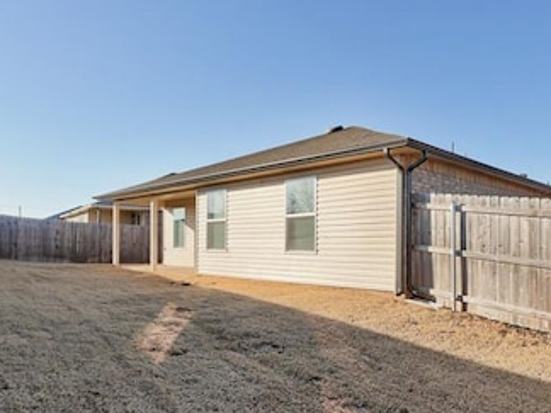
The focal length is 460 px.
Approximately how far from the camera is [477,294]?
657cm

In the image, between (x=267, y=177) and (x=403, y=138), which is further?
(x=267, y=177)

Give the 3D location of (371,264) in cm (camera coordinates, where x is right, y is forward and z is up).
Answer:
(190, 855, -113)

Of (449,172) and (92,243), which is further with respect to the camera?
(92,243)

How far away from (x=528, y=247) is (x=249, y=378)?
4.28 metres

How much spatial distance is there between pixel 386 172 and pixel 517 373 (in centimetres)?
478

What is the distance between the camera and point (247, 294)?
8738mm

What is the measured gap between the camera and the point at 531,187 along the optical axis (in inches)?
487

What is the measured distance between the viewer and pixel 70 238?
70.6ft

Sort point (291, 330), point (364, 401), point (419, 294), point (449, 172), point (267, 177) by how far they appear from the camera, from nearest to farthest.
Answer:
point (364, 401) → point (291, 330) → point (419, 294) → point (449, 172) → point (267, 177)

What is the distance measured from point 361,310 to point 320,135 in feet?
24.1

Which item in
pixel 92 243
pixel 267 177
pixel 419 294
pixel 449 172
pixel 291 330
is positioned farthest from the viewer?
pixel 92 243

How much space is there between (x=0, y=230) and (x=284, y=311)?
17643 mm

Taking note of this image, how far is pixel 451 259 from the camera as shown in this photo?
22.7 feet

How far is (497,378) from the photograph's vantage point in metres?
4.12

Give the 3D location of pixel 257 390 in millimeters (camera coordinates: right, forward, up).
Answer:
(-122, 3690, -1518)

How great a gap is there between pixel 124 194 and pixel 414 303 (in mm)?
11919

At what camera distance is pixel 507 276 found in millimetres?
6133

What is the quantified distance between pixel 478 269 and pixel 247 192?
659cm

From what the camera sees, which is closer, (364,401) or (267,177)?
(364,401)

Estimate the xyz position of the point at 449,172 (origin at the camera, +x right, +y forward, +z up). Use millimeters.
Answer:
(3709, 9244, 698)

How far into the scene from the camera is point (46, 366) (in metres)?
4.12

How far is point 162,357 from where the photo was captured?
453cm
